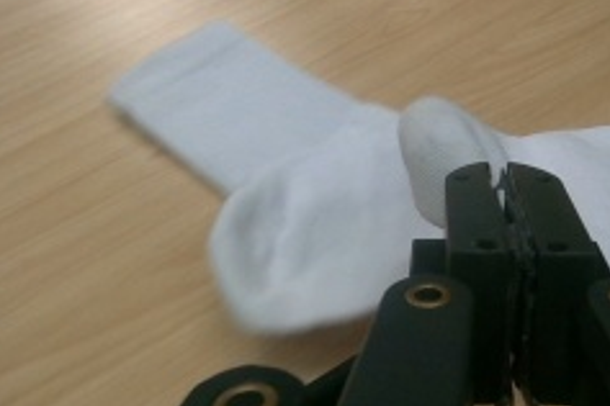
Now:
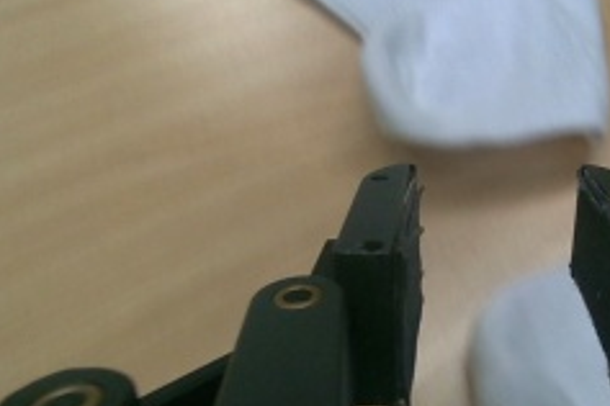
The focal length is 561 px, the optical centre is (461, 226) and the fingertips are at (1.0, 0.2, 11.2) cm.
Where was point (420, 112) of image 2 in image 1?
[271, 294]
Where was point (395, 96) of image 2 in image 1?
[241, 282]
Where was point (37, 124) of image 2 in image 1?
out of view
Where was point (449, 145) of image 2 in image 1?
[294, 330]
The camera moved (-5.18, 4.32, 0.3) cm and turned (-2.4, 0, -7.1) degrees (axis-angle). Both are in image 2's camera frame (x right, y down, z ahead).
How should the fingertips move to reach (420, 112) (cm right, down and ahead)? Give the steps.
Match in image 1: (271, 294)
Lens distortion: small
Without the rotation = (271, 294) rotated by (2.4, 0, 7.1) degrees = (266, 246)
Disparity in x = 266 - 420 = -154 px
Pixels from centre = 266 - 461 = -195 px
Depth = (focal length * move right - pixels from centre * move ahead) / disparity = (561 * (-5.18) - (-195) * 0.3) / (-154) = (-2905.98 - (-58.5)) / (-154) = -2847.48 / (-154) = 18.5 cm
Right of the camera = (x - centre x) * depth / focal length = (420 - 461) * 18.5 / 561 = -1.4 cm
Down from the camera = (y - centre y) * depth / focal length = (112 - 226) * 18.5 / 561 = -3.8 cm
Offset = (right, down, depth) - fingertips = (-1.4, -3.8, 18.5) - (1.0, 0.2, 11.2) = (-2.4, -4.0, 7.3) cm
Between the fingers? no
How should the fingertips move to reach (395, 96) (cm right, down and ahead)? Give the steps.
Match in image 1: (241, 282)
Lens distortion: small
Without the rotation = (241, 282) rotated by (2.4, 0, 7.1) degrees = (238, 231)
Disparity in x = 238 - 395 = -157 px
Pixels from centre = 238 - 461 = -223 px
Depth = (focal length * move right - pixels from centre * move ahead) / disparity = (561 * (-5.18) - (-223) * 0.3) / (-157) = (-2905.98 - (-66.9)) / (-157) = -2839.08 / (-157) = 18.1 cm
Right of the camera = (x - centre x) * depth / focal length = (395 - 461) * 18.1 / 561 = -2.1 cm
Down from the camera = (y - centre y) * depth / focal length = (96 - 226) * 18.1 / 561 = -4.2 cm
Offset = (right, down, depth) - fingertips = (-2.1, -4.2, 18.1) - (1.0, 0.2, 11.2) = (-3.1, -4.4, 6.9) cm
Between the fingers? no
